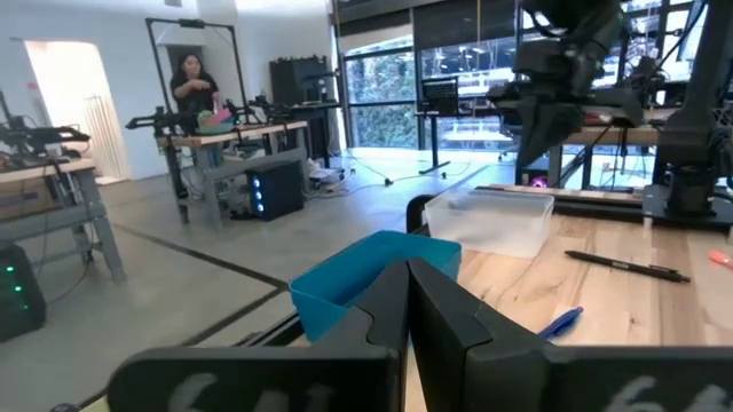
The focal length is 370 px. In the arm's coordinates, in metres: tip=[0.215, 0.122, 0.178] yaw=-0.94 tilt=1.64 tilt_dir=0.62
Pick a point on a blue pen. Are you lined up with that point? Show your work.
Blue pen: pixel (566, 321)
Going straight down, the gripper lands: below the picture
Offset right in the picture ≈ 0.183 m
Offset up in the picture ≈ 0.239 m
Picture right, in the arm's axes = (cos(yaw), sin(yaw)) = (cos(-0.94), sin(-0.94)) = (0.590, -0.808)
Picture up, in the arm's axes = (-sin(yaw), cos(yaw)) = (0.808, 0.590)
Move = offset right * picture right + offset up * picture up = 0.183 * (0.590, -0.808) + 0.239 * (0.808, 0.590) = (0.301, -0.007) m
New position = tip + move = (0.215, 0.122) + (0.301, -0.007) = (0.516, 0.115) m
Distance to move = sqrt(0.301^2 + (-0.007)^2) = 0.301 m
Lined up (within 0.02 m)? 0.301 >= 0.02, so no
